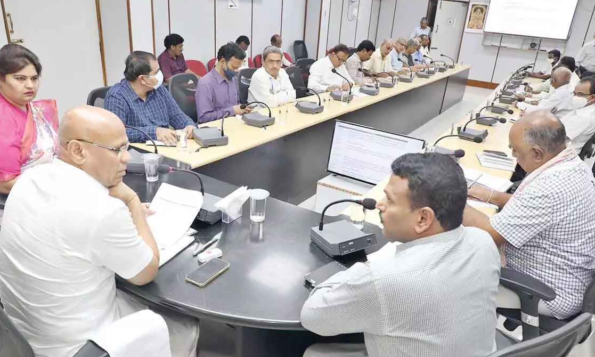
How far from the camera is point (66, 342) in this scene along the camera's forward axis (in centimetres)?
115

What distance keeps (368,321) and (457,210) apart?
343mm

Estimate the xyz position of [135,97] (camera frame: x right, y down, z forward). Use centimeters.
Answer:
(-104, -52, 260)

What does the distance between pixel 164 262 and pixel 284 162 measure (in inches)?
75.6

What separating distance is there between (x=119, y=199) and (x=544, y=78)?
293 inches

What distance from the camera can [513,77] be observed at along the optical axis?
6.57 metres

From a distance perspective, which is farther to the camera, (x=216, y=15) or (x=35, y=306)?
(x=216, y=15)

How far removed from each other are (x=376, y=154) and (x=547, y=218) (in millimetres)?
1038

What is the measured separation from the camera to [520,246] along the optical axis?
159 cm

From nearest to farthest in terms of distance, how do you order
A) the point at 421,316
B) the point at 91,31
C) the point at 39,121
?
the point at 421,316
the point at 39,121
the point at 91,31

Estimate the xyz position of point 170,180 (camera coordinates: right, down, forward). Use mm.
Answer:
(-606, 9, 1938)

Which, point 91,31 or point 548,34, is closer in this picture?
point 91,31

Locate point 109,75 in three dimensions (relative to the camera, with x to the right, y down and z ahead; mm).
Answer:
(-2256, -1240, 4890)

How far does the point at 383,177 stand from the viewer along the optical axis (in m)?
2.37

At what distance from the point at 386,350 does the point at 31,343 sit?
1004 mm

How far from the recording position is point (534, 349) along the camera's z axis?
2.96 ft

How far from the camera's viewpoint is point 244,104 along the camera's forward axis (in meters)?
3.79

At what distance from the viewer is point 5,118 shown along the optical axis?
1791 mm

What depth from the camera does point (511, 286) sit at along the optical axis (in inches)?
58.1

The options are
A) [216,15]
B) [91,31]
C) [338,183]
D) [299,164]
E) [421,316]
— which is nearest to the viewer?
[421,316]

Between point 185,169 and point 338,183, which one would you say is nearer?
point 185,169

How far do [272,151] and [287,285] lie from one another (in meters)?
1.81

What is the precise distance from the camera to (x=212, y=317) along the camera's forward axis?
1131mm
